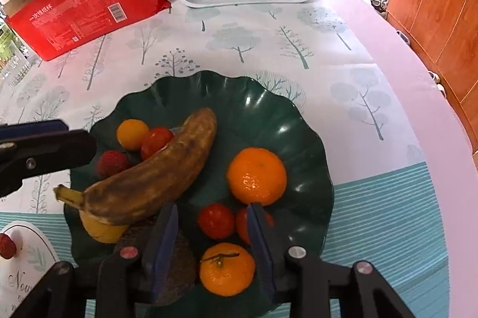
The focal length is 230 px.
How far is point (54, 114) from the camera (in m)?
0.29
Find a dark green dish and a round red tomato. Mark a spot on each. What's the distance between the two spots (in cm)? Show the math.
Dark green dish: at (256, 117), depth ≈ 21.4 cm
Round red tomato: at (215, 219), depth ≈ 16.3 cm
Difference in the image plane ≈ 8.9 cm
Depth difference = 21.4 − 16.3 = 5.1 cm
Distance = √(difference in the image plane² + depth difference²) = √(8.9² + 5.1²) = 10.3 cm
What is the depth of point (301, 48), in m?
0.27
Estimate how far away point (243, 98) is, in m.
0.22
